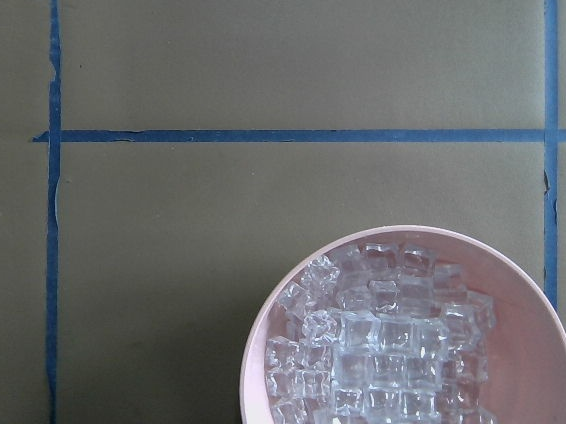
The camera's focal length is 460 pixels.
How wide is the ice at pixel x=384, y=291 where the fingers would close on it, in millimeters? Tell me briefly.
My estimate is 18 mm.
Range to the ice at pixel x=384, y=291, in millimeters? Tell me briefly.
Roughly 324 mm from the viewpoint.
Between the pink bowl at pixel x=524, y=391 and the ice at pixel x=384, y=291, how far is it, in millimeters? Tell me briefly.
My estimate is 112 mm.
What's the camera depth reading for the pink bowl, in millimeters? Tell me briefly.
About 309 mm from the camera.
